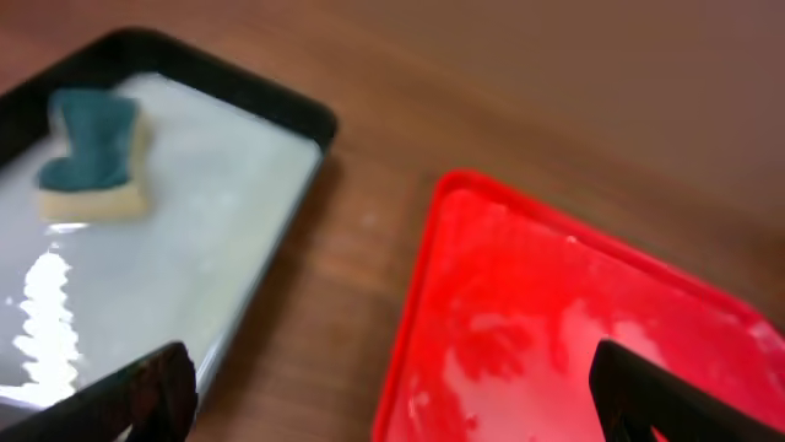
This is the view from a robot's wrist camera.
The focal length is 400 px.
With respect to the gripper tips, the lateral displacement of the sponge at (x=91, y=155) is 18.5 centimetres to the left.
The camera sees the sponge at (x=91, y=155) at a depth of 24.3 centimetres.
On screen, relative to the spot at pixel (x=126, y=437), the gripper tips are higher.
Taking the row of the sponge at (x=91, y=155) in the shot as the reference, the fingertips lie below it.
